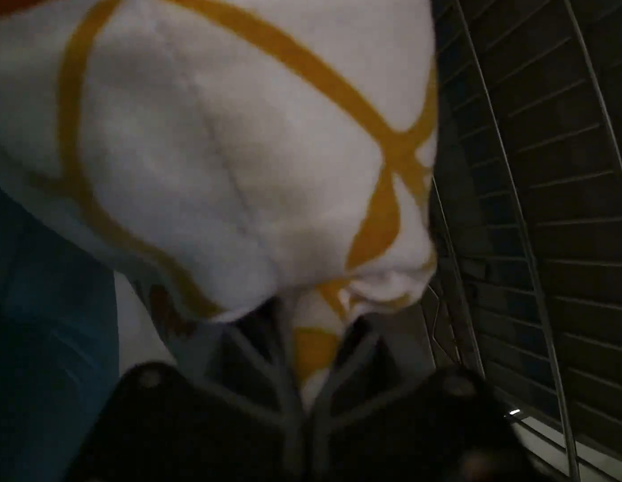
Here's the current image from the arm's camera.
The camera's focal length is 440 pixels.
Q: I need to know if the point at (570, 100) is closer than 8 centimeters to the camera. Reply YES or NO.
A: NO.
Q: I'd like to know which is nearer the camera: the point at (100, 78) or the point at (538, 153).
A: The point at (100, 78).
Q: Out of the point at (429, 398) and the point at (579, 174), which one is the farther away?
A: The point at (579, 174).
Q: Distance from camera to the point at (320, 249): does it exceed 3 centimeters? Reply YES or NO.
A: YES.
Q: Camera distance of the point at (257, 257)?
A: 8.1 centimeters.
